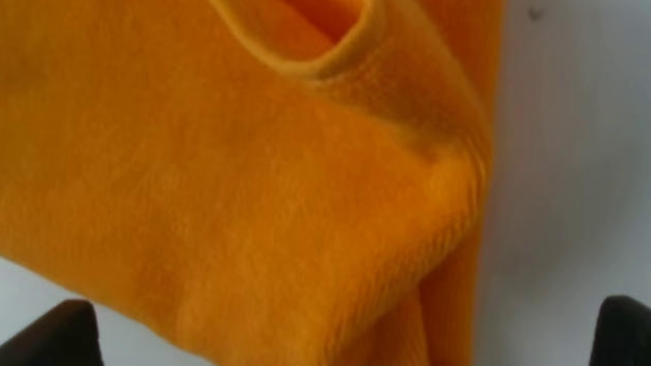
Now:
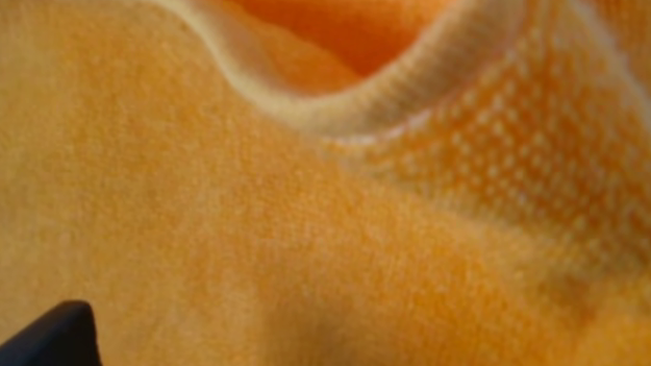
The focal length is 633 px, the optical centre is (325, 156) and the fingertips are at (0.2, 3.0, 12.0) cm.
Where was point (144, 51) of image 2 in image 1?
out of view
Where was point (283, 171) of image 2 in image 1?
[255, 69]
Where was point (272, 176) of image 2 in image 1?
[245, 73]
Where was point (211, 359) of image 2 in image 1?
[186, 196]
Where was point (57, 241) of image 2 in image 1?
[65, 105]
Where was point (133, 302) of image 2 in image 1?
[125, 155]
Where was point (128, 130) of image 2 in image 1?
[132, 28]
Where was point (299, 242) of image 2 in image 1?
[264, 117]
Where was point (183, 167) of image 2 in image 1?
[174, 60]
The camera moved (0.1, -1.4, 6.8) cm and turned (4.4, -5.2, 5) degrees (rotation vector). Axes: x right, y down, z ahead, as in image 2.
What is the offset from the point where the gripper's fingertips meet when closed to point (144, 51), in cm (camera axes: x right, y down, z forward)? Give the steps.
Same point in image 1: out of view, so can't triangulate
Estimated depth ≈ 15.3 cm
Right of the camera = (x - centre x) * depth / focal length = (144 - 325) * 15.3 / 633 = -4.4 cm
Down from the camera = (y - centre y) * depth / focal length = (51 - 156) * 15.3 / 633 = -2.5 cm
Offset = (right, down, depth) - fingertips = (-4.4, -2.5, 15.3) - (0.2, 3.0, 12.0) = (-4.6, -5.5, 3.3) cm
Between the fingers? no
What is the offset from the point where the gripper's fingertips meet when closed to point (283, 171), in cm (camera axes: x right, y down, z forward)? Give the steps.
Same point in image 1: (255, 69)
Lens distortion: small
Without the rotation = (255, 69) rotated by (-4.4, 5.2, -5) degrees = (308, 122)
Shift in y = 122 - 171 = -49 px
Pixels from centre = 122 - 156 = -34 px
Depth = (focal length * move down - pixels from centre * move ahead) / shift = (633 * (-1.4) - (-34) * 6.8) / (-49) = (-886.2 - (-231.2)) / (-49) = -655 / (-49) = 13.4 cm
Right of the camera = (x - centre x) * depth / focal length = (283 - 325) * 13.4 / 633 = -0.9 cm
Down from the camera = (y - centre y) * depth / focal length = (171 - 156) * 13.4 / 633 = 0.3 cm
Offset = (right, down, depth) - fingertips = (-0.9, 0.3, 13.4) - (0.2, 3.0, 12.0) = (-1.1, -2.7, 1.4) cm
Between the fingers? no
